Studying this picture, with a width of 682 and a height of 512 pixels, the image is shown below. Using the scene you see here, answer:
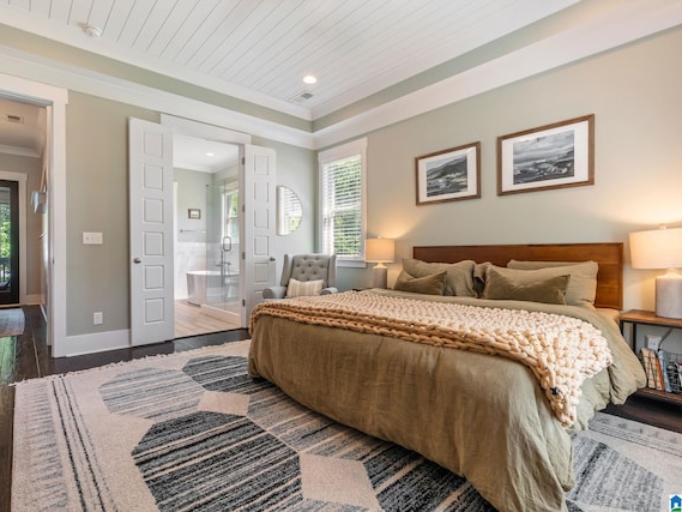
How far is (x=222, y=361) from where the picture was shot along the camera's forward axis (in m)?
3.18

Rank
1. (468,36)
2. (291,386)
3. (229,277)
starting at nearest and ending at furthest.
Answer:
(291,386) → (468,36) → (229,277)

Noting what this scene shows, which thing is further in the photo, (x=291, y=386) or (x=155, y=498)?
(x=291, y=386)

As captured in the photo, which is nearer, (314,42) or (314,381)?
(314,381)

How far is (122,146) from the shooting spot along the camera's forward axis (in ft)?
12.0

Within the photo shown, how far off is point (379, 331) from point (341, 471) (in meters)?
0.66

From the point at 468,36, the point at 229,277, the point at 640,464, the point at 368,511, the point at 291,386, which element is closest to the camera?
the point at 368,511

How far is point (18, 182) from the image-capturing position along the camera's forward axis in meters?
6.21

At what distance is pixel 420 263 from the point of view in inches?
139

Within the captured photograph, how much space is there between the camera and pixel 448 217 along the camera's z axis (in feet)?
12.5

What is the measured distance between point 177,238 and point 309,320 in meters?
5.79

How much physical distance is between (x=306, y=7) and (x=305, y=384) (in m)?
2.86

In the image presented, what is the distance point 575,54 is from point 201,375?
3.94 m

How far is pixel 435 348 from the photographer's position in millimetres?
1632

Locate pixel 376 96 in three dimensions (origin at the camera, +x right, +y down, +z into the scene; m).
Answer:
(0.42, -1.89, 4.27)

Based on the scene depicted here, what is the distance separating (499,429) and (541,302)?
4.82 ft

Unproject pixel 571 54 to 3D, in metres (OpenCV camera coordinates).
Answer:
(1.85, -1.62, 2.94)

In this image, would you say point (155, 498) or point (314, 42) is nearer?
point (155, 498)

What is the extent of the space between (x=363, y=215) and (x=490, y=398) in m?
3.49

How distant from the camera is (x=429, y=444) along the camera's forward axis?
1.57 metres

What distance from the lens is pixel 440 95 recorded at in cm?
377

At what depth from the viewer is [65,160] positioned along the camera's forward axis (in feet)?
10.9

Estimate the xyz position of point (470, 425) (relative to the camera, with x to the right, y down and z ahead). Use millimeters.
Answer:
(499, 655, 1400)
